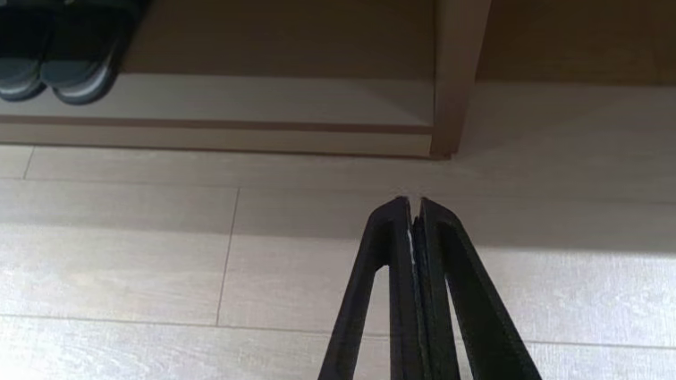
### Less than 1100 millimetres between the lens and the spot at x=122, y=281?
Yes

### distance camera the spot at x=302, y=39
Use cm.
82.8 centimetres

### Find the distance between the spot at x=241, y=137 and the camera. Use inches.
31.4 inches

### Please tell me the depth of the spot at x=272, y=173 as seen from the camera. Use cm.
81.5 centimetres

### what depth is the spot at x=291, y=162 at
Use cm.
82.1 centimetres

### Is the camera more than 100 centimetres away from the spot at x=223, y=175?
No

